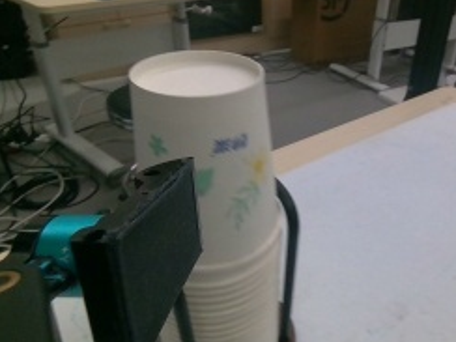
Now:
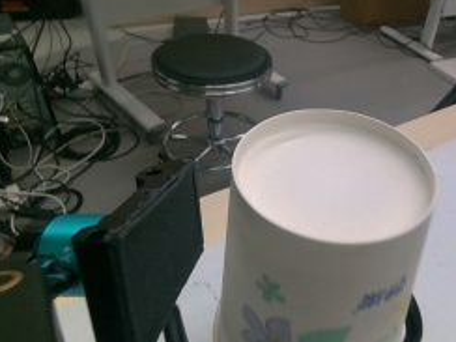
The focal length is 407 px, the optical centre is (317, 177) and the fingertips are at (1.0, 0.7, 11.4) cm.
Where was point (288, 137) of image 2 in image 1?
[176, 71]
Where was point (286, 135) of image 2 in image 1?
[175, 70]
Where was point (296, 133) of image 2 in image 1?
[178, 66]
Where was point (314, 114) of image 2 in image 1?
[195, 57]
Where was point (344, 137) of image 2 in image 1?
[210, 66]
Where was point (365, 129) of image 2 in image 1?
[230, 65]
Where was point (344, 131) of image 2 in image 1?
[211, 64]
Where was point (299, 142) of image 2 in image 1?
[183, 73]
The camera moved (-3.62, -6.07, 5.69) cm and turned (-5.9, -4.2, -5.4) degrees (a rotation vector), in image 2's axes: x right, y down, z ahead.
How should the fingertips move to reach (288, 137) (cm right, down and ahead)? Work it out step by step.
Match in image 1: (176, 71)
Lens distortion: small
Corrected for the turn = (176, 71) rotated by (5.9, 4.2, 5.4) degrees = (217, 16)
Shift in y = 16 - 137 = -121 px
Pixels from centre = 16 - 177 = -161 px
Depth = (focal length * move down - pixels from centre * move ahead) / shift = (407 * (-6.07) - (-161) * 5.69) / (-121) = (-2470.49 - (-916.09)) / (-121) = -1554.4 / (-121) = 12.8 cm
Right of the camera = (x - centre x) * depth / focal length = (288 - 317) * 12.8 / 407 = -0.9 cm
Down from the camera = (y - centre y) * depth / focal length = (137 - 177) * 12.8 / 407 = -1.3 cm
Offset = (right, down, depth) - fingertips = (-0.9, -1.3, 12.8) - (1.0, 0.7, 11.4) = (-1.9, -2.0, 1.4) cm
Is that point where the fingertips would close? no
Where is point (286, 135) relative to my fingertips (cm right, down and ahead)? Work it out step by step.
Match in image 1: (175, 70)
Lens distortion: small
Corrected for the turn = (175, 70) rotated by (5.9, 4.2, 5.4) degrees = (216, 15)
Shift in y = 15 - 135 = -120 px
Pixels from centre = 15 - 177 = -162 px
Depth = (focal length * move down - pixels from centre * move ahead) / shift = (407 * (-6.07) - (-162) * 5.69) / (-120) = (-2470.49 - (-921.78)) / (-120) = -1548.71 / (-120) = 12.9 cm
Right of the camera = (x - centre x) * depth / focal length = (286 - 317) * 12.9 / 407 = -1.0 cm
Down from the camera = (y - centre y) * depth / focal length = (135 - 177) * 12.9 / 407 = -1.3 cm
Offset = (right, down, depth) - fingertips = (-1.0, -1.3, 12.9) - (1.0, 0.7, 11.4) = (-2.0, -2.0, 1.5) cm
Is that point where the fingertips would close? no
